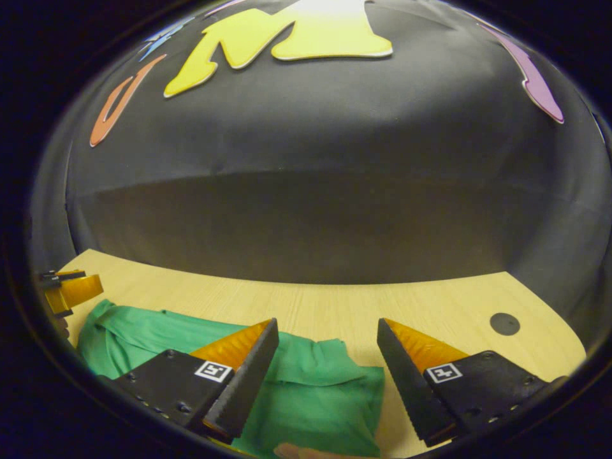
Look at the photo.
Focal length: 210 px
The spot at (204, 107) has a depth from the camera of 187 millimetres.
Comparing how far the spot at (472, 273) and the spot at (313, 81) are from the camera, the farther is the spot at (472, 273).
In the real scene, the spot at (414, 162) and the spot at (313, 81) are separated by 150 millimetres, point to point.
The picture puts the spot at (435, 211) at a depth of 203 millimetres.
The depth of the spot at (236, 161) is 203 millimetres.
